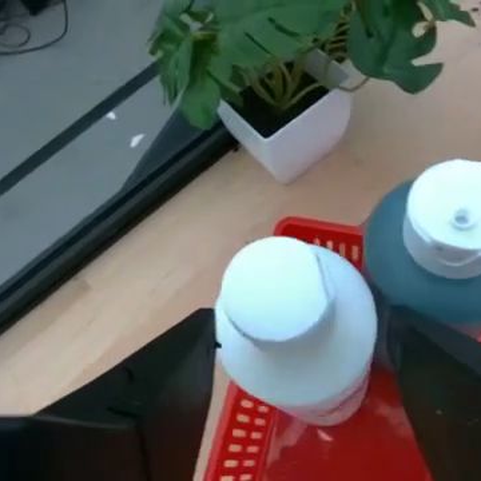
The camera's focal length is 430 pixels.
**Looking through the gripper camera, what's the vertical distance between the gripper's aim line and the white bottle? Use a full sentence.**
The end-effector-frame vertical offset from the gripper line to the white bottle comes out to 0.6 centimetres up.

